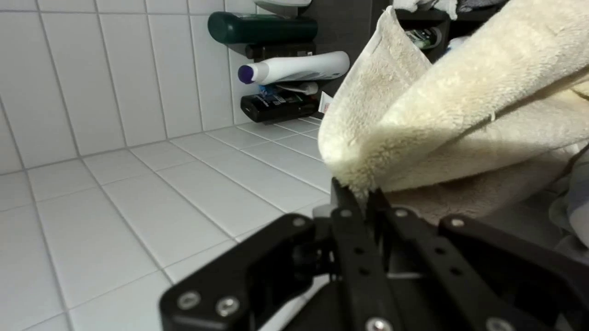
The estimated depth of the towel near 460,100 from the camera is 0.134 meters.
Between the surface at 357,45 and the surface at 545,43, the one lying at greater depth is the surface at 357,45.
Of the surface at 93,213 and the surface at 126,17, the camera is closer to the surface at 93,213.
The distance between the lens and the surface at 127,298 is 0.275 meters.
